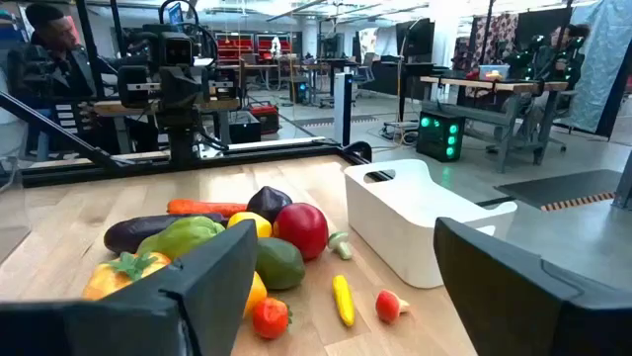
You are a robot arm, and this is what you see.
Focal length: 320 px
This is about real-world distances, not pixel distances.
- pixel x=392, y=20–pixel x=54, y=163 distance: 5.22 m
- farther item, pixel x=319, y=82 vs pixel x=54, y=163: pixel x=319, y=82
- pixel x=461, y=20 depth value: 3.89 m
